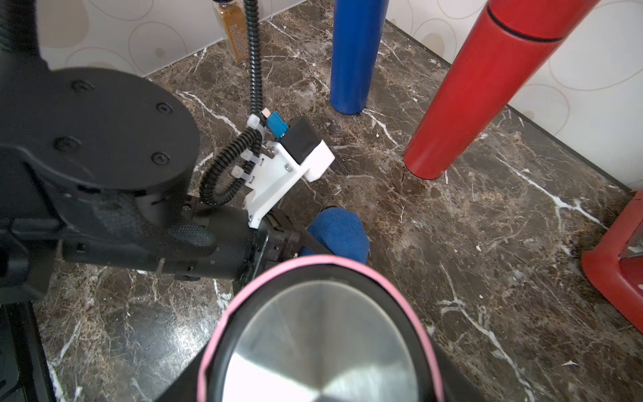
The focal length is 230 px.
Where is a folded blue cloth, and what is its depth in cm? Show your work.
Pixel: (340, 231)
Opposite edges: (319, 213), (368, 253)
Apparent size = √((368 − 319)² + (253 − 213)²) = 63 px
Actual size ≈ 6.4 cm
Depth = focal length × actual size / apparent size = 230 × 6.4 / 63 = 23.4 cm
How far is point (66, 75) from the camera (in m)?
0.089
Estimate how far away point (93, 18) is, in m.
0.376
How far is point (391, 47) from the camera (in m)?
0.456
